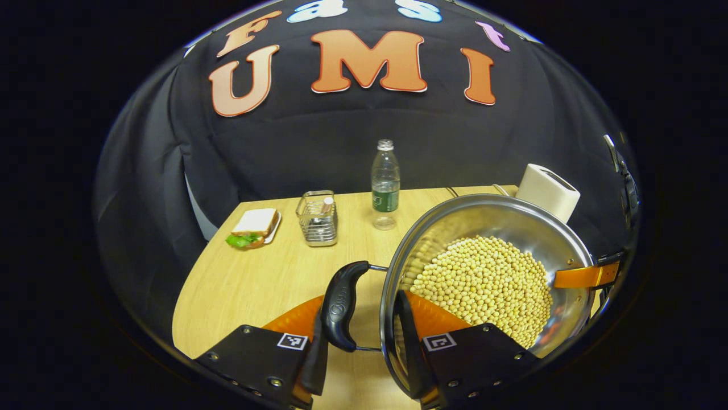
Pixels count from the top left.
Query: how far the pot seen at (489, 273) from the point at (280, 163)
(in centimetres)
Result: 59.6cm
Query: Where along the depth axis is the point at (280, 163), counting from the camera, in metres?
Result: 0.514m
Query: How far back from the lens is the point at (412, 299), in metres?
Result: 0.112m
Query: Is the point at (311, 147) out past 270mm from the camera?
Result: yes
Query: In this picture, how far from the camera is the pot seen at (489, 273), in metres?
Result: 0.161m
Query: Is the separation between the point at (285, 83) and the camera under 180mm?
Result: no
